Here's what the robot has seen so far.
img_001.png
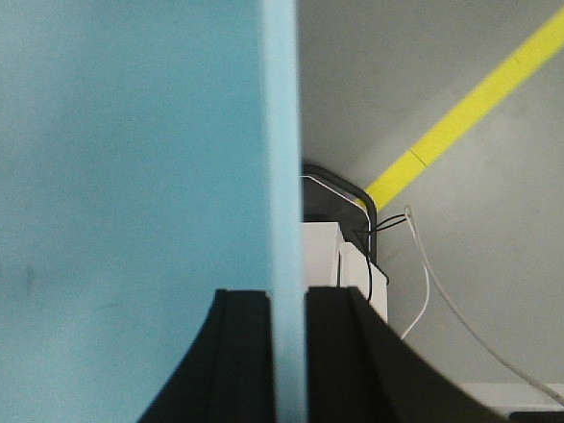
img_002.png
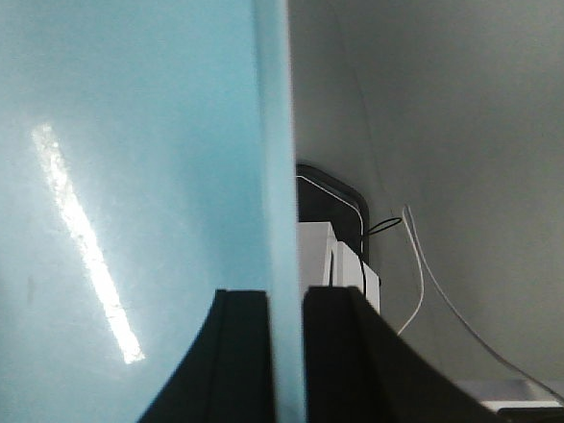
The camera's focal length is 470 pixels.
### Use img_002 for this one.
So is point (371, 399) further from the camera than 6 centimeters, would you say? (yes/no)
yes

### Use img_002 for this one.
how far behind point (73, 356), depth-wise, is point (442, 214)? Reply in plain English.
Along the optical axis, point (442, 214) is offset behind point (73, 356) by 83.7 centimeters.

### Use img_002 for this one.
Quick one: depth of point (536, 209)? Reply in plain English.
Measured from the camera, point (536, 209) is 101.9 centimeters away.

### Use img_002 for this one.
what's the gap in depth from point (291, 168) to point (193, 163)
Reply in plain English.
Seen from the camera, point (193, 163) lies further off than point (291, 168) by about 6.1 centimeters.

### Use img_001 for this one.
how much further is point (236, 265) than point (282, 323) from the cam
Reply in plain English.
Relative to the camera, point (236, 265) is deeper than point (282, 323) by 9.2 centimeters.

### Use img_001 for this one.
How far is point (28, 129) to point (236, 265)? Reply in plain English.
The direct distance between point (28, 129) and point (236, 265) works out to 9.9 centimeters.

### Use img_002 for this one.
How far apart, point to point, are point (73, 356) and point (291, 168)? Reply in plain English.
The vector from point (73, 356) to point (291, 168) has a length of 13.9 centimeters.

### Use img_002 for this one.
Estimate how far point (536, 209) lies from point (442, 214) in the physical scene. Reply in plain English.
The distance from point (442, 214) to point (536, 209) is 19.8 centimeters.

